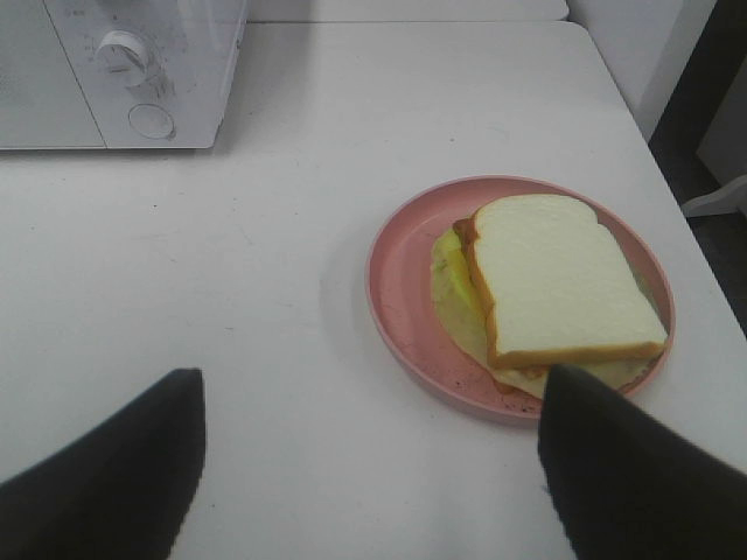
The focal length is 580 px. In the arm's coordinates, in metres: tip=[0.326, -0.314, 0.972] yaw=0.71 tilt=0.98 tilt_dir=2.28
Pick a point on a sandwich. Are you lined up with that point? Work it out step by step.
Sandwich: at (558, 293)
Going straight down, the gripper lands: below the picture
Offset right in the picture ≈ 0.127 m
Offset up in the picture ≈ 0.154 m
Picture right, in the arm's axes = (cos(yaw), sin(yaw)) = (cos(0.71), sin(0.71)) = (0.758, 0.652)
Picture up, in the arm's axes = (-sin(yaw), cos(yaw)) = (-0.652, 0.758)
Move = offset right × picture right + offset up × picture up = 0.127 × (0.758, 0.652) + 0.154 × (-0.652, 0.758) = (-0.004, 0.200) m
Goal = tip + move = (0.326, -0.314) + (-0.004, 0.200) = (0.322, -0.114) m
Distance to move = √((-0.004)² + 0.200²) = 0.200 m
Lined up (within 0.02 m)? 0.200 ≥ 0.02, so no
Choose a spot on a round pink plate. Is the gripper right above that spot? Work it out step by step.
Round pink plate: at (403, 305)
Going straight down, the gripper lands: below the picture
Offset right in the picture ≈ 0.032 m
Offset up in the picture ≈ 0.173 m
Picture right, in the arm's axes = (cos(yaw), sin(yaw)) = (cos(0.71), sin(0.71)) = (0.758, 0.652)
Picture up, in the arm's axes = (-sin(yaw), cos(yaw)) = (-0.652, 0.758)
Move = offset right × picture right + offset up × picture up = 0.032 × (0.758, 0.652) + 0.173 × (-0.652, 0.758) = (-0.089, 0.152) m
Goal = tip + move = (0.326, -0.314) + (-0.089, 0.152) = (0.237, -0.162) m
Distance to move = √((-0.089)² + 0.152²) = 0.176 m
Lined up (within 0.02 m)? 0.176 ≥ 0.02, so no
